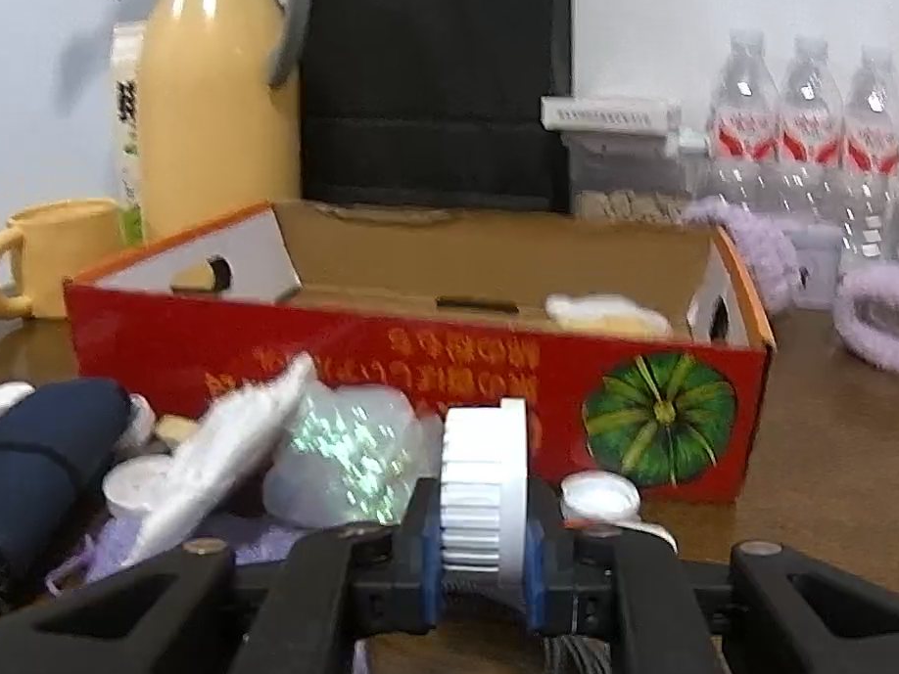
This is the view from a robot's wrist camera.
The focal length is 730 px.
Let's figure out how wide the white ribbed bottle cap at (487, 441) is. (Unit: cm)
Edge to edge, the white ribbed bottle cap at (487, 441) spans 1.4 centimetres.

